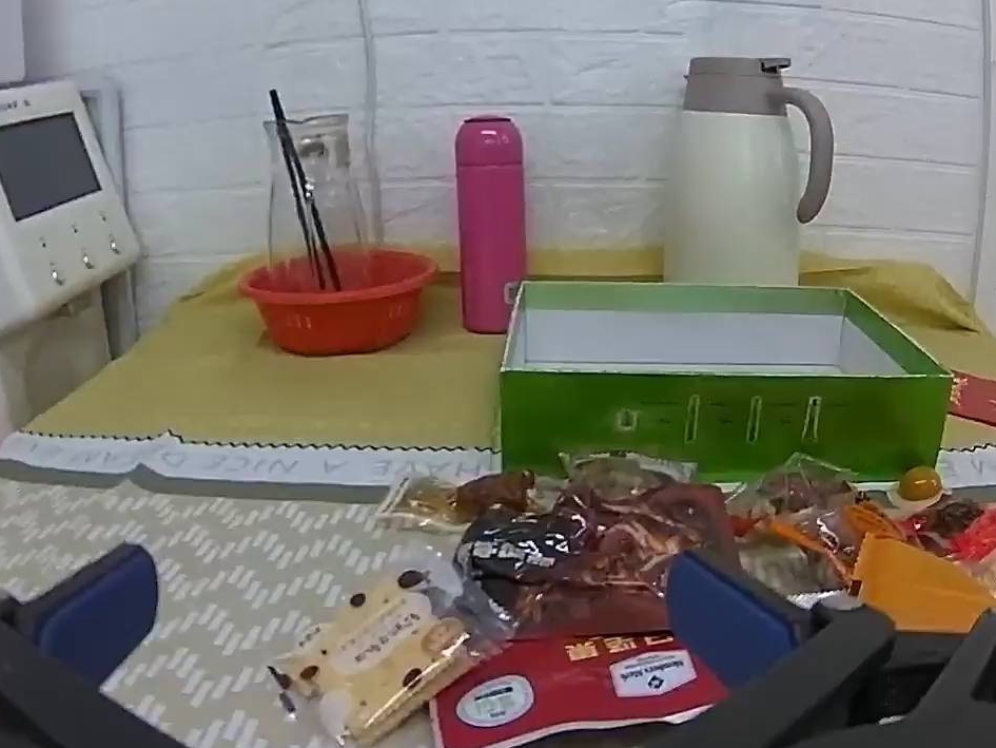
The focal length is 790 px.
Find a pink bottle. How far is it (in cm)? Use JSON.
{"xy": [489, 219], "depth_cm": 71.2}
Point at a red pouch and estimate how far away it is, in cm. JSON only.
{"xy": [580, 696], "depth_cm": 26.1}
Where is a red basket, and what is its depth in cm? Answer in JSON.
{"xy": [337, 300], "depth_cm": 65.2}
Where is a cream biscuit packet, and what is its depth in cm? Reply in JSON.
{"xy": [381, 659], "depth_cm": 29.1}
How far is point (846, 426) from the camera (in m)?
0.414
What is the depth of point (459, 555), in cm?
35.9
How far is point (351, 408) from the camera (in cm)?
57.9
